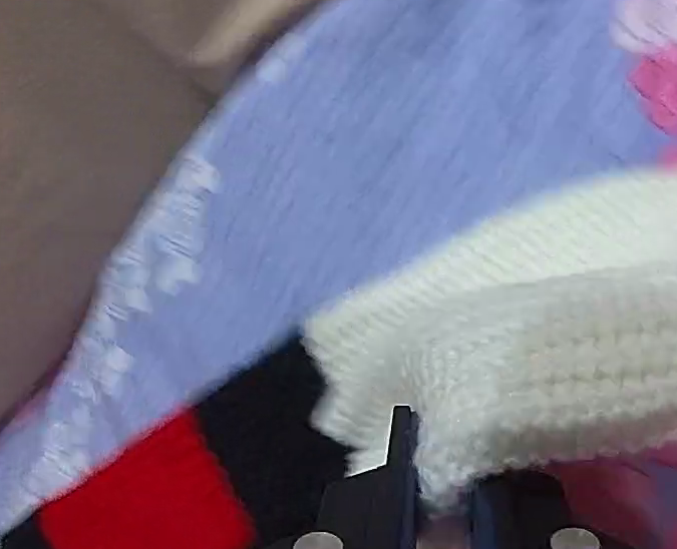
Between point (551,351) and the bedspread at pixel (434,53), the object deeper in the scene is the bedspread at pixel (434,53).
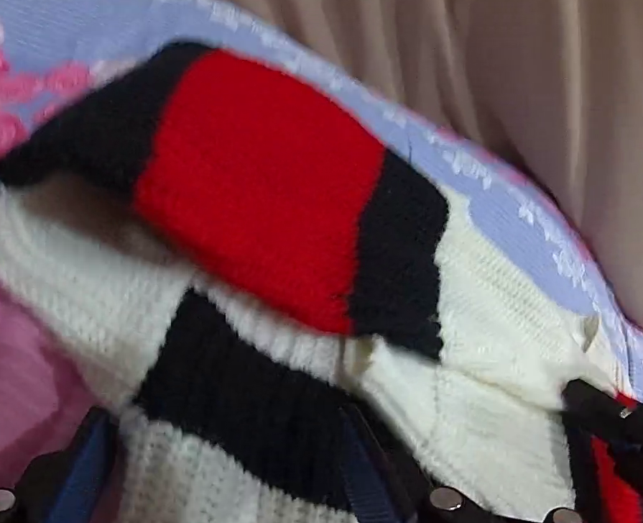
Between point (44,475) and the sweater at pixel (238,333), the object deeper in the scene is the sweater at pixel (238,333).
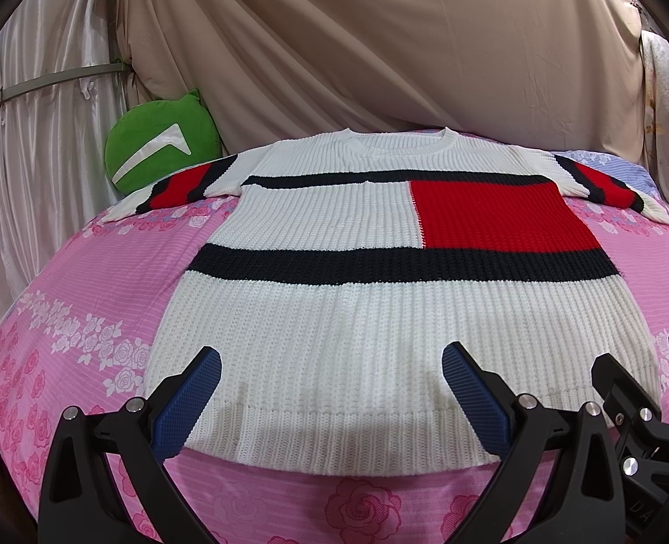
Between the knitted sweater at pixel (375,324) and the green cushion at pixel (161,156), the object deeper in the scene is the green cushion.
